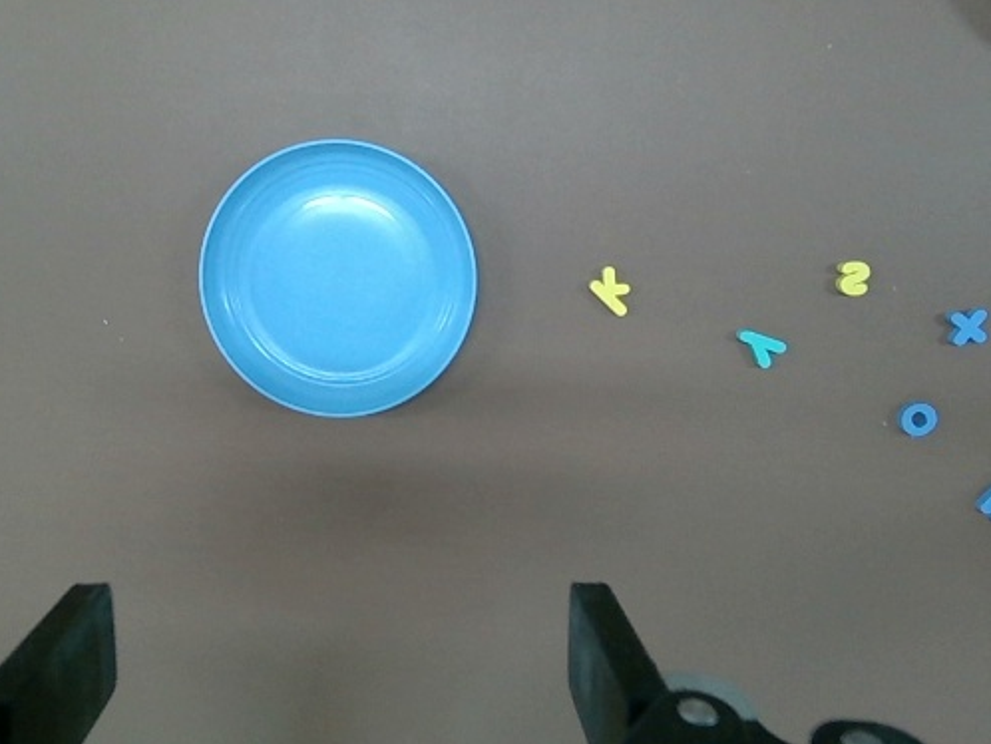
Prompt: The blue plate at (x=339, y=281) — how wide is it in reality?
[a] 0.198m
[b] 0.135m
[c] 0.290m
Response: a

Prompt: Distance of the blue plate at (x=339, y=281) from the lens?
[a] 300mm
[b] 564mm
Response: b

